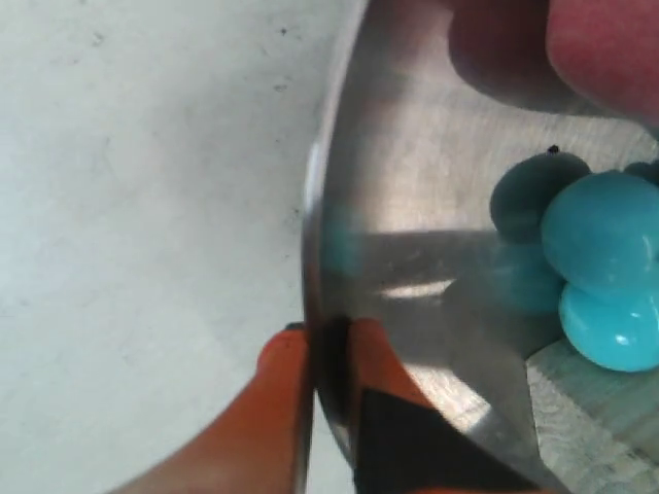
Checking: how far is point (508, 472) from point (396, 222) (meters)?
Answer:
~0.074 m
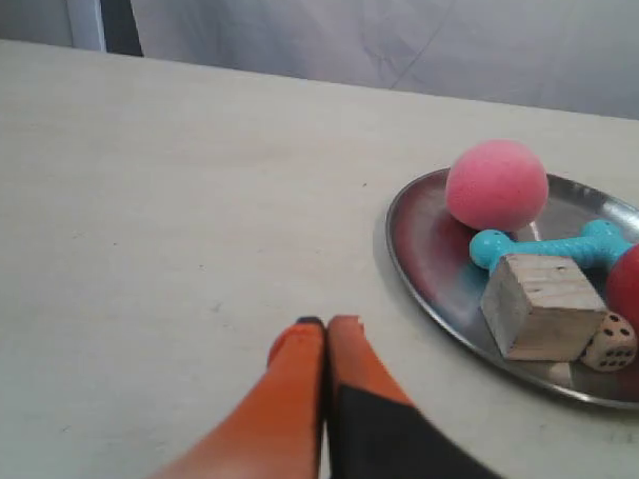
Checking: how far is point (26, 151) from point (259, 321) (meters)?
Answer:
~0.279 m
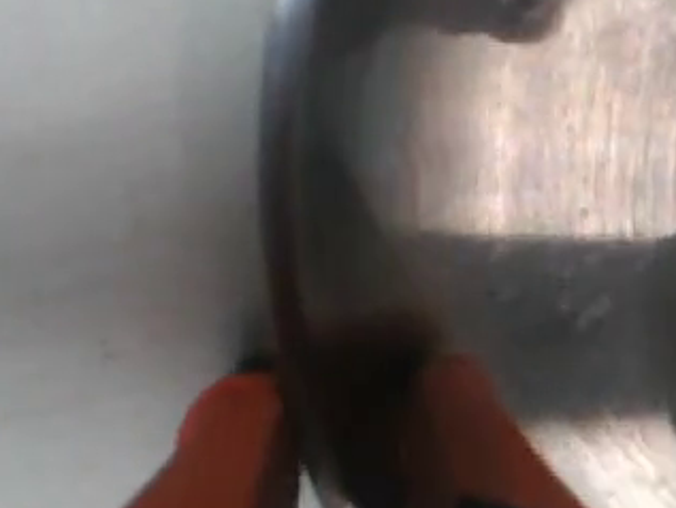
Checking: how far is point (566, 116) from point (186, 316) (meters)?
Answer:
~0.047 m
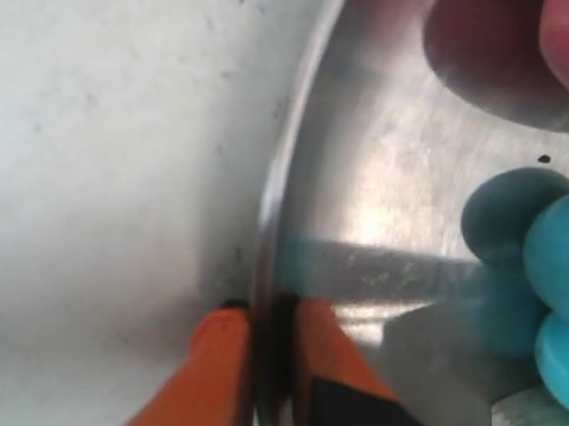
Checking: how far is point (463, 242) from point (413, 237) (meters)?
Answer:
~0.013 m
